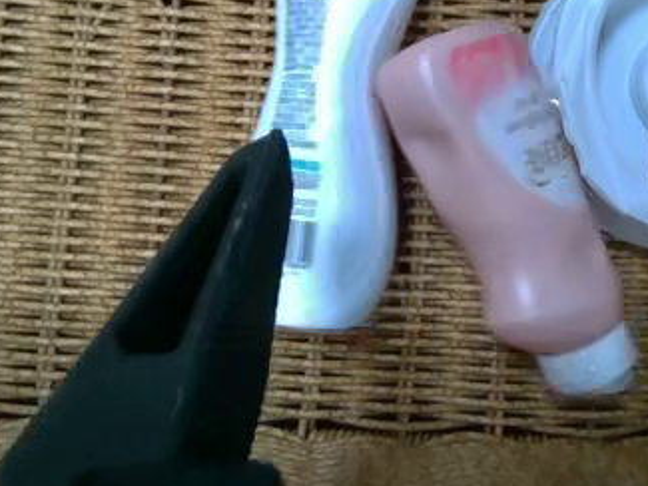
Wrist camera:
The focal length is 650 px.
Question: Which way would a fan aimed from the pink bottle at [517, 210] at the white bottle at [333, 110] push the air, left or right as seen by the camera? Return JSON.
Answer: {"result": "left"}

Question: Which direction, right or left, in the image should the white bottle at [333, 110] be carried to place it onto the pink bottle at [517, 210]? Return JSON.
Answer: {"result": "right"}

